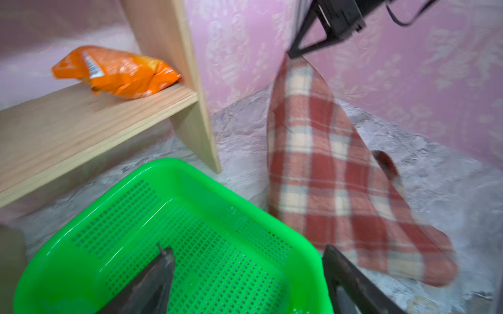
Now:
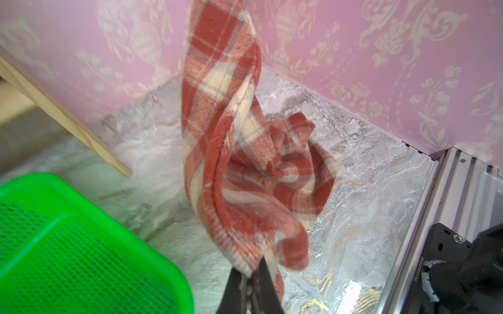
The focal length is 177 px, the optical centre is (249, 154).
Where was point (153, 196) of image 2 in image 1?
[242, 191]
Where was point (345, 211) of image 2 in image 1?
[432, 217]
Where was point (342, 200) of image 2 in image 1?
[425, 207]
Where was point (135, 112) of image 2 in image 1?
[215, 123]
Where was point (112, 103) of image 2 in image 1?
hidden
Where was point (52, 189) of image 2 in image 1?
[177, 173]
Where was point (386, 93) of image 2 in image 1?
[450, 113]
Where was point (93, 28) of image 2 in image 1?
[202, 56]
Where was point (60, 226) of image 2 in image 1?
[167, 209]
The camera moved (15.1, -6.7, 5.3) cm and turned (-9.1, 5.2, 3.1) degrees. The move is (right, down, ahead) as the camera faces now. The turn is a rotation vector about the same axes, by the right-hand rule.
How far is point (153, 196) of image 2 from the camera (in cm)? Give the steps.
In image 1: (242, 191)
Lens distortion: small
Without the rotation = (242, 191) rotated by (9.1, -5.2, -3.1) degrees = (227, 163)
Parallax in x = 227 - 153 = 74 px
Pixels from centre = 227 - 249 = -22 px
Depth = (focal length · move right - pixels from centre · move ahead) / parallax = (177 · 15.1 - (-22) · 5.3) / 74 = (2672.7 - (-116.6)) / 74 = 2789.3 / 74 = 37.7 cm
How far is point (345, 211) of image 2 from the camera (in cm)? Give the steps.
In image 1: (432, 217)
Lens distortion: small
Without the rotation = (432, 217) rotated by (9.1, -5.2, -3.1) degrees = (398, 175)
Parallax in x = 398 - 345 = 53 px
Pixels from centre = 398 - 249 = 149 px
Depth = (focal length · move right - pixels from centre · move ahead) / parallax = (177 · 15.1 - 149 · 5.3) / 53 = (2672.7 - 789.7) / 53 = 1883 / 53 = 35.5 cm
